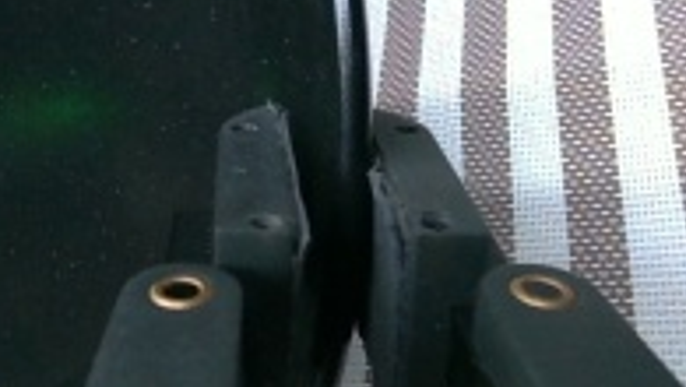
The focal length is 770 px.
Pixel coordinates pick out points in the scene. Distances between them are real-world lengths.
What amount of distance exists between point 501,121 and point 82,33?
4.03 inches

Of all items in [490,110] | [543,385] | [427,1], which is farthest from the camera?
[427,1]

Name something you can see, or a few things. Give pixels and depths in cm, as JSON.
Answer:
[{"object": "pan", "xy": [72, 51], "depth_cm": 16.6}]

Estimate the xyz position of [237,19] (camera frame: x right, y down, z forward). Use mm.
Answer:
(-18, -29, 124)

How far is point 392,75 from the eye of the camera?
0.696 ft

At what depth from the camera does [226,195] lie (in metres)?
0.081

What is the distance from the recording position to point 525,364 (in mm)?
65

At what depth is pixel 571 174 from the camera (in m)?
0.179

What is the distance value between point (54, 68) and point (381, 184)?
0.368 feet

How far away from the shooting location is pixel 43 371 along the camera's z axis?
0.558 feet

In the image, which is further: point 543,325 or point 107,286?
point 107,286

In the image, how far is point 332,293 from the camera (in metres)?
0.091

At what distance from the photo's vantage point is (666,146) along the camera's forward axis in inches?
6.82

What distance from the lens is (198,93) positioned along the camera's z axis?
0.137 metres

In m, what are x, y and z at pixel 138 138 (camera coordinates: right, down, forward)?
(-0.043, -0.011, 0.156)

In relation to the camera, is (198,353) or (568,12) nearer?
(198,353)
